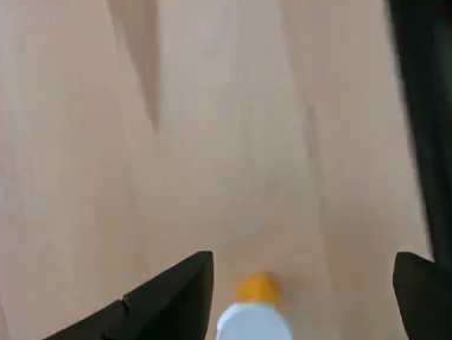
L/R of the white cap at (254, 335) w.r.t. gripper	left
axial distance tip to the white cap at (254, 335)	0.6 in
